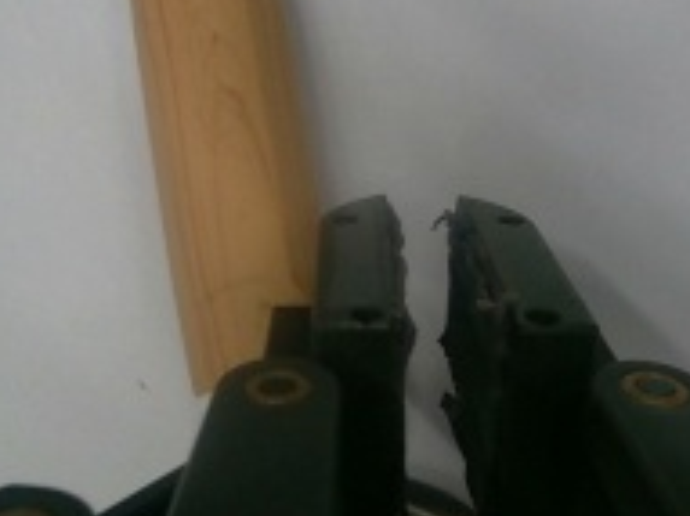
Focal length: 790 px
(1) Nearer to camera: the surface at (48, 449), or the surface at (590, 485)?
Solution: the surface at (590, 485)
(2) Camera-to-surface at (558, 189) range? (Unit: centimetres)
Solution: ~13.1 centimetres
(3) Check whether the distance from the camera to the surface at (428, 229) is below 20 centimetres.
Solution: yes
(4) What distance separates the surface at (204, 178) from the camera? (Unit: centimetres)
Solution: ~12.2 centimetres
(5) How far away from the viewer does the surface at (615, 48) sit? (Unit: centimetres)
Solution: ~13.4 centimetres
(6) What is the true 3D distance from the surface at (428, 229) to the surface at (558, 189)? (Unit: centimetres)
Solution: ~2.3 centimetres
